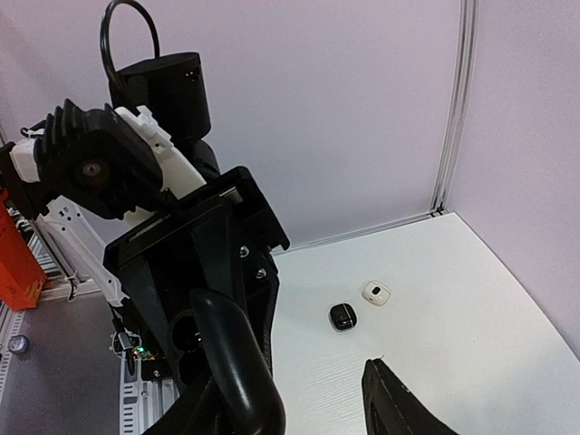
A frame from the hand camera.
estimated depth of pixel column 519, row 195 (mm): 544
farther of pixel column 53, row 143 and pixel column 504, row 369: pixel column 504, row 369
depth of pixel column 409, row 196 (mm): 808
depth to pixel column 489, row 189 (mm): 636
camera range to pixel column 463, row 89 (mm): 620
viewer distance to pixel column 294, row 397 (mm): 449
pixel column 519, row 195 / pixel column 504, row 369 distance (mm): 363
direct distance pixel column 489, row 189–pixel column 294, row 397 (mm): 622
